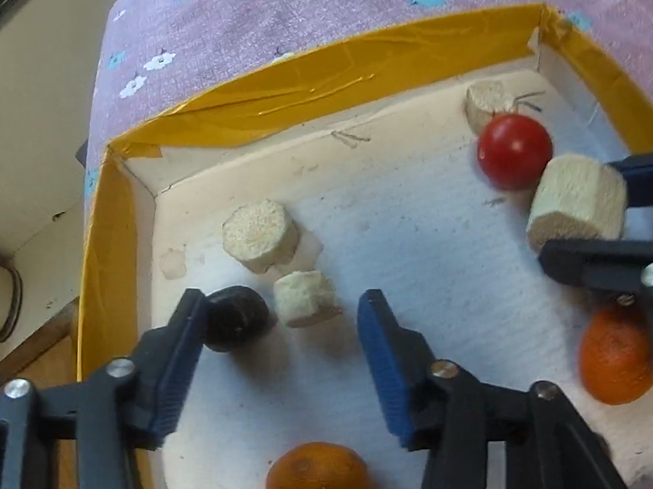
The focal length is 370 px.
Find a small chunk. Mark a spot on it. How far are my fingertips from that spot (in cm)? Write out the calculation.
Where the fingertips would meet: at (281, 298), depth ≈ 13.1 cm
Small chunk: at (306, 299), depth ≈ 11.5 cm
Forward = object depth - fingertip depth = 11.5 - 13.1 = -1.6 cm
Right of the fingertips ≈ 0.8 cm
Down from the fingertips ≈ -0.4 cm
Distance = sqrt(forward^2 + right^2 + down^2) = sqrt((-1.6)^2 + 0.8^2 + (-0.4)^2) = 1.8 cm
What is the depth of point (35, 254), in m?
1.451
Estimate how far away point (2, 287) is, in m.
1.275
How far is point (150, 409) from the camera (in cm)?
6.7
